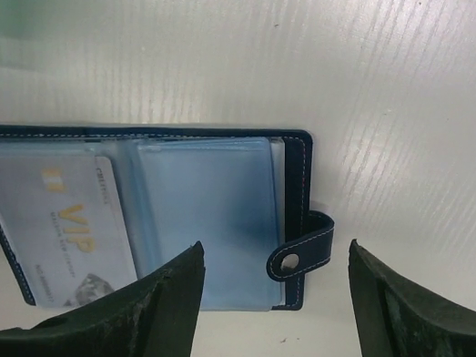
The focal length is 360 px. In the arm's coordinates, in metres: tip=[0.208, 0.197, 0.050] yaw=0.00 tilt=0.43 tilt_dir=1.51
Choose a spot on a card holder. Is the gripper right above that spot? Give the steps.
Card holder: at (167, 168)
Spot straight below the gripper: (275, 225)
Offset right in the image ≈ -0.048 m
Offset up in the image ≈ 0.030 m
Image right, in the arm's axes = (cos(yaw), sin(yaw)) = (cos(0.00), sin(0.00)) = (1.000, 0.000)
Image up, in the arm's axes = (-sin(yaw), cos(yaw)) = (0.000, 1.000)
Move = offset right × image right + offset up × image up = -0.048 × (1.000, 0.000) + 0.030 × (0.000, 1.000) = (-0.048, 0.030) m
New position = tip + move = (0.208, 0.197) + (-0.048, 0.030) = (0.160, 0.227) m
Distance to move = √((-0.048)² + 0.030²) = 0.057 m
Lined up (within 0.02 m)? 0.057 ≥ 0.02, so no
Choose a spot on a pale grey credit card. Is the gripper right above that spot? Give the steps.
Pale grey credit card: at (57, 201)
Spot straight below the gripper: (275, 225)
Offset right in the image ≈ -0.101 m
Offset up in the image ≈ 0.015 m
Image right, in the arm's axes = (cos(yaw), sin(yaw)) = (cos(0.00), sin(0.00)) = (1.000, 0.000)
Image up, in the arm's axes = (-sin(yaw), cos(yaw)) = (0.000, 1.000)
Move = offset right × image right + offset up × image up = -0.101 × (1.000, 0.000) + 0.015 × (0.000, 1.000) = (-0.101, 0.015) m
New position = tip + move = (0.208, 0.197) + (-0.101, 0.015) = (0.107, 0.212) m
Distance to move = √((-0.101)² + 0.015²) = 0.102 m
Lined up (within 0.02 m)? 0.102 ≥ 0.02, so no
